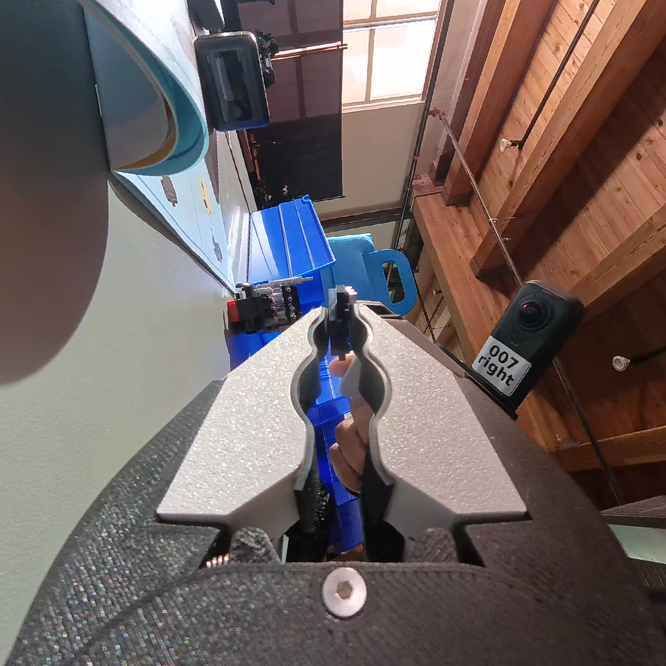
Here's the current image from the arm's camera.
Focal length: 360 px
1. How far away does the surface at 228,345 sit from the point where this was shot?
~10.2 in
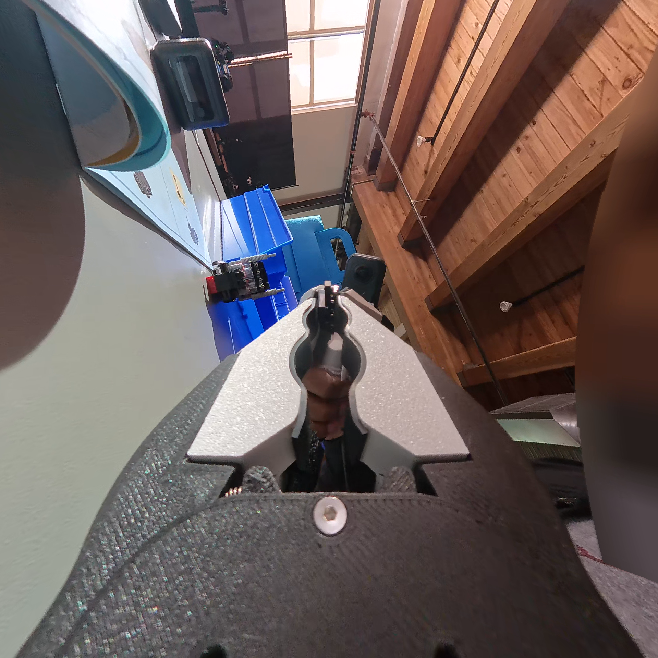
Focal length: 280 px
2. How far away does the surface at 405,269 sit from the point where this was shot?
~177.9 in
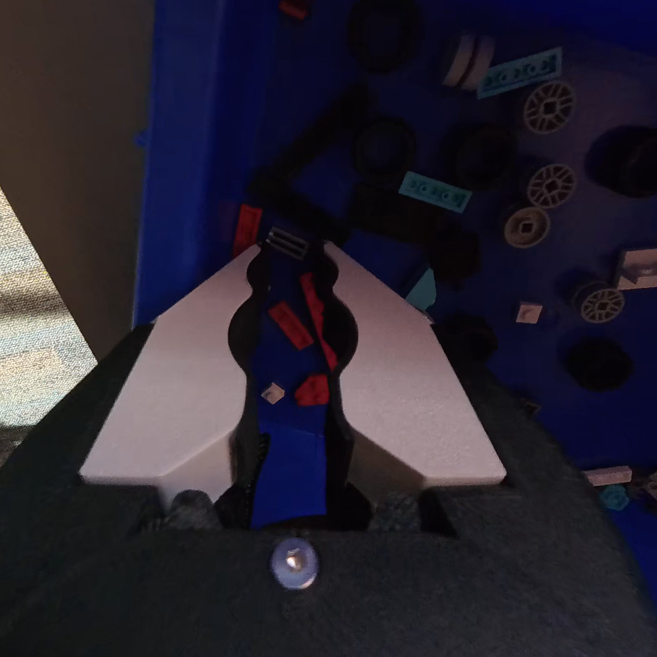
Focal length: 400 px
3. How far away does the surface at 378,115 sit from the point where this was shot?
~5.1 in
